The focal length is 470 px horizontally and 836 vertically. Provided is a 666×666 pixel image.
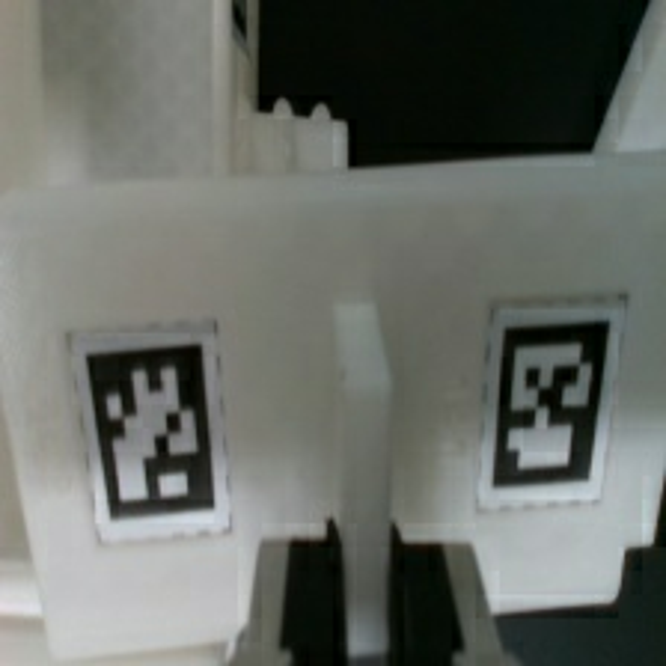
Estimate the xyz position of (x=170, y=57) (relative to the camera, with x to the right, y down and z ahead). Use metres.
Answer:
(-0.050, -0.045, 0.140)

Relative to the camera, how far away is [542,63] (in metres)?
0.146

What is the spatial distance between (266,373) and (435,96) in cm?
9.0

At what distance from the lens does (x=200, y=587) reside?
88 mm

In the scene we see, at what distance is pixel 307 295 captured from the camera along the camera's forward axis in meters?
0.077

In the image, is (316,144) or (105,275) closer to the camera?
(105,275)

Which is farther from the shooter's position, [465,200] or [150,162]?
[150,162]

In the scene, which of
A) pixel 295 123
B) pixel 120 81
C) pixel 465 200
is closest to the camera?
pixel 465 200

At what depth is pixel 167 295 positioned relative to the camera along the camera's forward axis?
7.7 centimetres

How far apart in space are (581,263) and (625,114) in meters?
0.081

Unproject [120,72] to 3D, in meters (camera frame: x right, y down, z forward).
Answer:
(-0.065, -0.043, 0.140)

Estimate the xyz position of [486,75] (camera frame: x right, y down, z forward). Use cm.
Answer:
(4.6, -4.4, 14.5)

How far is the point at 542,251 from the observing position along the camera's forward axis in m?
0.076

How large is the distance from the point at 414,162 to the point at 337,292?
0.259ft

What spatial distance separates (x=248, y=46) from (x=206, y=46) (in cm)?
2.4

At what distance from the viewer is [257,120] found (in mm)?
108

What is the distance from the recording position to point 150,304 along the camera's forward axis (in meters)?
0.077

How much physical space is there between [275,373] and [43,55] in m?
0.108

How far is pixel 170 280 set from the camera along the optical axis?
0.076 meters

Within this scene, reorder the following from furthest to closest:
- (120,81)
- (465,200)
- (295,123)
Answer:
1. (120,81)
2. (295,123)
3. (465,200)

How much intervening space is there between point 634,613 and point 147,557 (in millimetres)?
163

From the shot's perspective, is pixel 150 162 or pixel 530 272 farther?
pixel 150 162

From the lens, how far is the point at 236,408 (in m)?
0.081
